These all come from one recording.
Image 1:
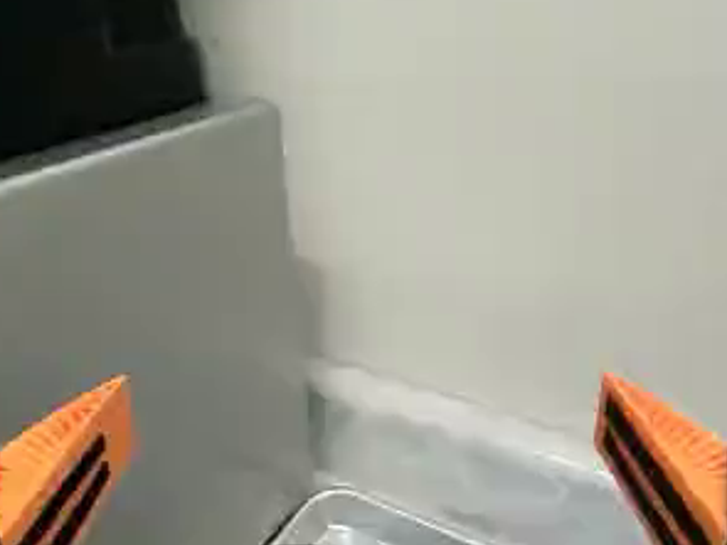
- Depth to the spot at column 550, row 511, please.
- It's about 40.5 centimeters away.
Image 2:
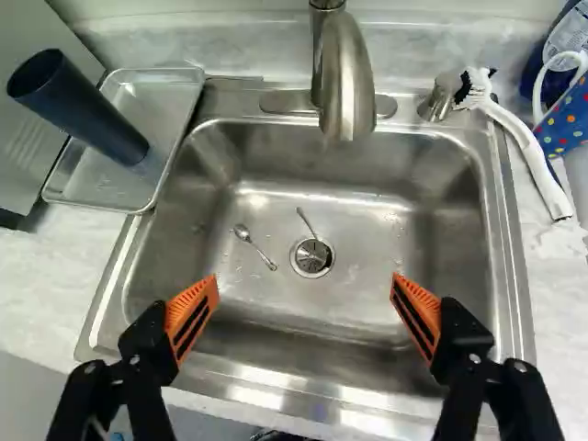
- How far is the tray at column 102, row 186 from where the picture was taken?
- It's roughly 40.7 centimeters from the lens.
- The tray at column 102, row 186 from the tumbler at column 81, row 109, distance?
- Around 15.3 centimeters.
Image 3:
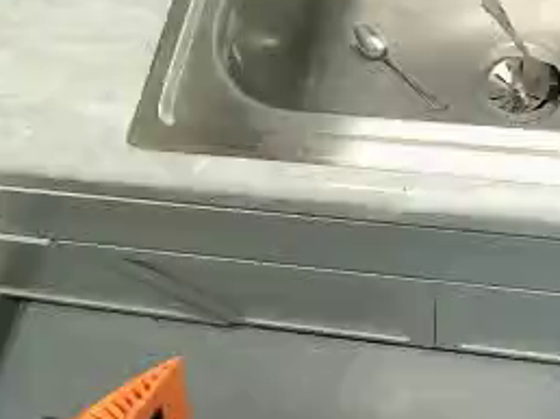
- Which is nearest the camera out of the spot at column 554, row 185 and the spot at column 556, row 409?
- The spot at column 554, row 185, I think.
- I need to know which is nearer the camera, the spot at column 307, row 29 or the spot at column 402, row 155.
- That would be the spot at column 402, row 155.
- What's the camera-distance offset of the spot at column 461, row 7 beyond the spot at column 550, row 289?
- Just about 19.4 centimeters.
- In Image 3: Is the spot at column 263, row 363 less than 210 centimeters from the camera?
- yes
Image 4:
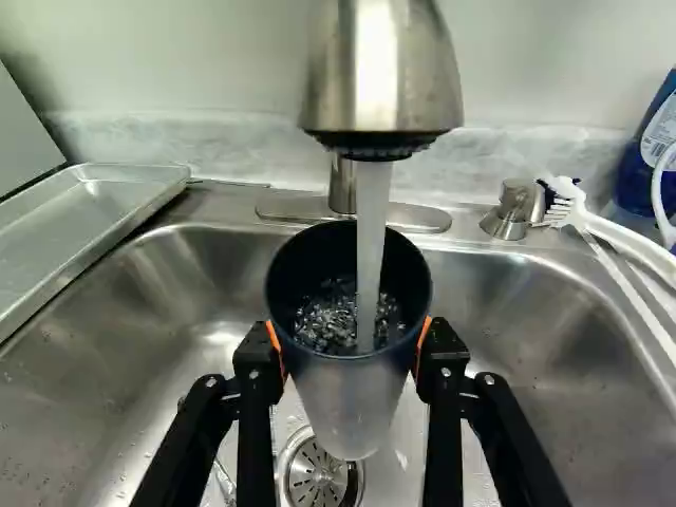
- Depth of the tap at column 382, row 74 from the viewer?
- 6.3 centimeters from the camera.
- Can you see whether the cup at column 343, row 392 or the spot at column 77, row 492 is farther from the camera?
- The spot at column 77, row 492, I'd say.
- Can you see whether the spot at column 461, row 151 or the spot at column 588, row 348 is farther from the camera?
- The spot at column 461, row 151 sits farther back.
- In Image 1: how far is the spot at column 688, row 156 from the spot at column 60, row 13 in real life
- I'd say 31.0 centimeters.
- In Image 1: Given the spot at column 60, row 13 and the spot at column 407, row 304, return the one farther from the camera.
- The spot at column 407, row 304.
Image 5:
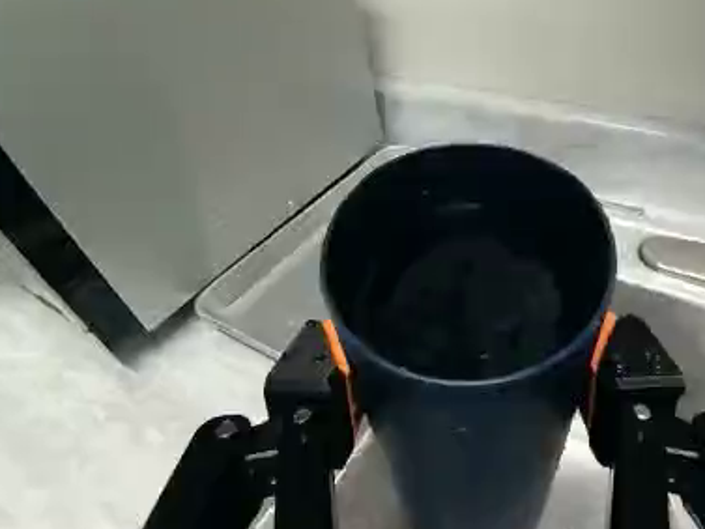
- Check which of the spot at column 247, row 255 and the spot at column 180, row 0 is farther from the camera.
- The spot at column 247, row 255 is deeper.
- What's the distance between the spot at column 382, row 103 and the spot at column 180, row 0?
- 29.8 centimeters or so.
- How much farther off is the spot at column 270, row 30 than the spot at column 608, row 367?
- Estimated 30.5 centimeters.
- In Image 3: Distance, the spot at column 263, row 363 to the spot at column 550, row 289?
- I'd say 86.6 centimeters.
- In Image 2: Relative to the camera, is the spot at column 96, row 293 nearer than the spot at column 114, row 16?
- yes
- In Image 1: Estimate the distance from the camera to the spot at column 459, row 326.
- I'd estimate 42.0 centimeters.
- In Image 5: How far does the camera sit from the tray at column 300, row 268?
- It's 50.5 centimeters away.
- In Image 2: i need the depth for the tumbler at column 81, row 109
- The tumbler at column 81, row 109 sits about 30.0 centimeters away.
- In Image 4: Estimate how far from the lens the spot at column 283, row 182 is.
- 40.7 centimeters.
